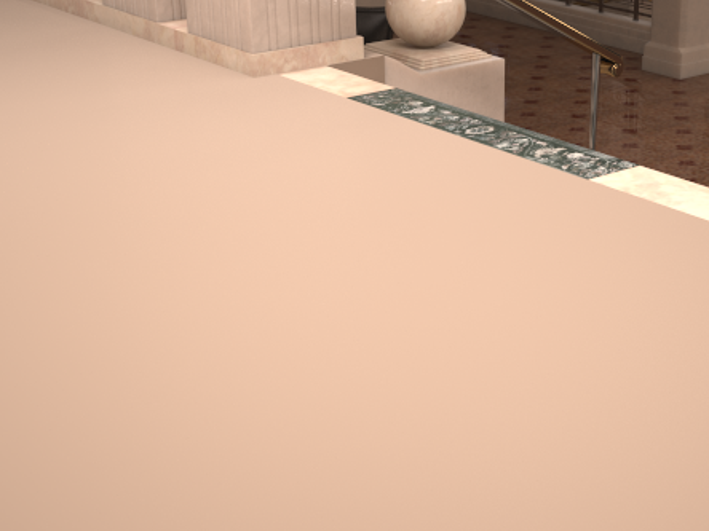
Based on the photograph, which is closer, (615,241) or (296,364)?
(296,364)

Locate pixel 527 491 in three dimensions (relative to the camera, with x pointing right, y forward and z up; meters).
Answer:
(0.45, 3.64, -0.59)

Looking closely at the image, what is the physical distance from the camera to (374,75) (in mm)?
8379

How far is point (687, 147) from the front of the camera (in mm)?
9882

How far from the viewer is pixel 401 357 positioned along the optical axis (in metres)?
4.45

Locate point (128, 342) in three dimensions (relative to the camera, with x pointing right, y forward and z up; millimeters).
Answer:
(-721, 4637, -251)

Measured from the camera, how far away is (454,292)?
4.94m

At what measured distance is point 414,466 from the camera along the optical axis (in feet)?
12.5

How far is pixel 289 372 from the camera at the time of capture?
4.38 metres

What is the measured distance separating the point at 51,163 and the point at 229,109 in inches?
44.5

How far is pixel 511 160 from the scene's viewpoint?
6395 millimetres

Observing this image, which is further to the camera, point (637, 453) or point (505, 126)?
point (505, 126)

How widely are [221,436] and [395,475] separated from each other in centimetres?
55

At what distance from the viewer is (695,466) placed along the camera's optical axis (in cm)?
373

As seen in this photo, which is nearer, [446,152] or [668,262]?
[668,262]

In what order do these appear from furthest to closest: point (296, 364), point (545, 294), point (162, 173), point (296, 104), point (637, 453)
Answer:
1. point (296, 104)
2. point (162, 173)
3. point (545, 294)
4. point (296, 364)
5. point (637, 453)

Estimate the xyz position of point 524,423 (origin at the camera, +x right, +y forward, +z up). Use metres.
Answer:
(0.49, 4.00, -0.45)

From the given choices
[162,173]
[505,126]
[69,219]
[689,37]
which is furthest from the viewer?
[689,37]

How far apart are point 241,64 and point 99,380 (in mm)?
3897

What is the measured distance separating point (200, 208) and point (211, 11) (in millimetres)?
2564

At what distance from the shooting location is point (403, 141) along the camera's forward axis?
264 inches

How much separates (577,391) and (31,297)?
1980mm

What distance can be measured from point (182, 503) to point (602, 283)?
1.95 meters
